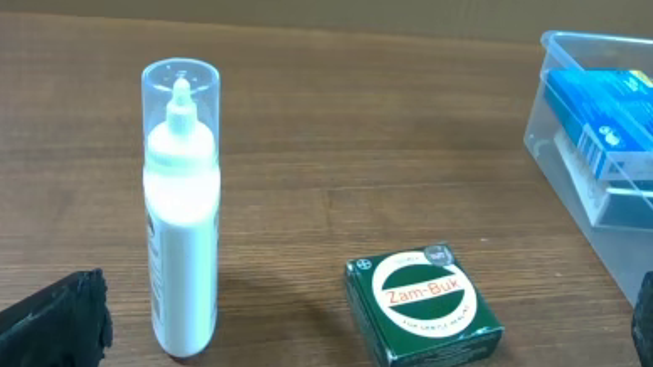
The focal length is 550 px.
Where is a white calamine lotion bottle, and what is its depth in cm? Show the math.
Pixel: (180, 79)
Edge pixels: (147, 208), (217, 208)
Size in pixels = 217 - 147 = 70 px
Physical size ≈ 2.7 cm
Distance from the camera = focal length · physical size / size in pixels = 550 · 2.7 / 70 = 21.2 cm
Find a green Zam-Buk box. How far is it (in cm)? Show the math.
Pixel: (431, 330)
Edge pixels: (359, 326), (477, 291)
Size in pixels = √((477 - 359)² + (326 - 291)²) = 123 px
Physical size ≈ 6.5 cm
Distance from the camera = focal length · physical size / size in pixels = 550 · 6.5 / 123 = 29.1 cm
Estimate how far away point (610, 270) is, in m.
0.357
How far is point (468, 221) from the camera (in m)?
0.378
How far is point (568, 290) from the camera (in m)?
0.336
